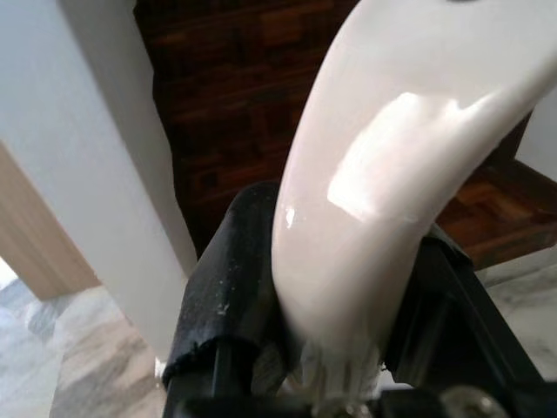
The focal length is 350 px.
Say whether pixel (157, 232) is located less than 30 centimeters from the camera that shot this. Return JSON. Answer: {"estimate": false}
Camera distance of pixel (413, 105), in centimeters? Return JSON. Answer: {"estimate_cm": 7.0}
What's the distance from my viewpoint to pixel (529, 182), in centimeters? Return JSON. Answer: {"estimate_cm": 87.5}
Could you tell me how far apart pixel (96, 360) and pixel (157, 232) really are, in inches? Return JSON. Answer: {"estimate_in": 24.7}
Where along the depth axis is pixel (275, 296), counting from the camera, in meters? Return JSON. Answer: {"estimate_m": 0.068}
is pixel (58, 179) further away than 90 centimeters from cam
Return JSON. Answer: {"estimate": false}
